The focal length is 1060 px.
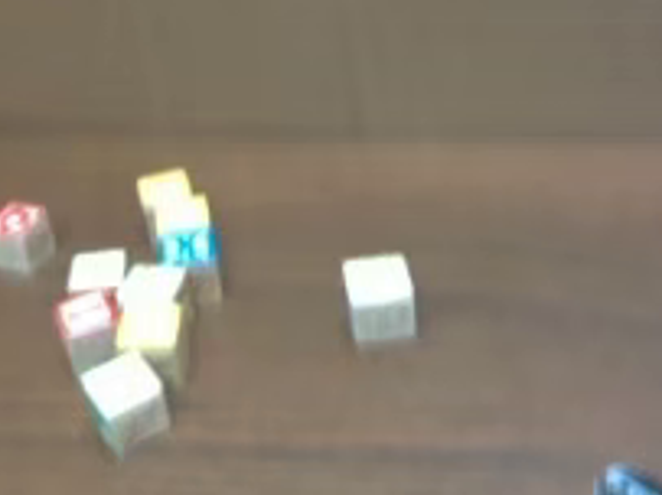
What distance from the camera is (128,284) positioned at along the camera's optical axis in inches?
21.99

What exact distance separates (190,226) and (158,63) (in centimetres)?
16.8

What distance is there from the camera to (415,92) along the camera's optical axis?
2.255ft

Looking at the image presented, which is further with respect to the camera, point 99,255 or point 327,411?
point 99,255

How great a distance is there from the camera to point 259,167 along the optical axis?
0.69 meters

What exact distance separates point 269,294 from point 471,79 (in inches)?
7.58

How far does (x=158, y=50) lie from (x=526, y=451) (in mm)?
360

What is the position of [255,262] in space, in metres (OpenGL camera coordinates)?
(-0.044, -0.008, -0.616)

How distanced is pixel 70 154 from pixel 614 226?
13.91 inches

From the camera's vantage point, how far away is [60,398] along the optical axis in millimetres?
539

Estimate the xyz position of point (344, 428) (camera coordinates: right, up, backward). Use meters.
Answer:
(0.003, -0.082, -0.513)

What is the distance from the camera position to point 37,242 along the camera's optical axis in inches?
24.30

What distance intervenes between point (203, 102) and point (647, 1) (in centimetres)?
27.6

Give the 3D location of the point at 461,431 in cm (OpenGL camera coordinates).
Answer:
(5.4, -8.0, -50.8)

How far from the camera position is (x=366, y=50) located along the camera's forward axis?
67.6 centimetres

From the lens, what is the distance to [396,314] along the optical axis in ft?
1.78

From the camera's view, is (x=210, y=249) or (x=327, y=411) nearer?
(x=327, y=411)

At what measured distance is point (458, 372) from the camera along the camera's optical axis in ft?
1.76

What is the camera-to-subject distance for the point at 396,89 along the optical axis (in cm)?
68.8

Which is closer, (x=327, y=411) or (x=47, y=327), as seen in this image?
(x=327, y=411)

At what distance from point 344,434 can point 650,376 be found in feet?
0.45
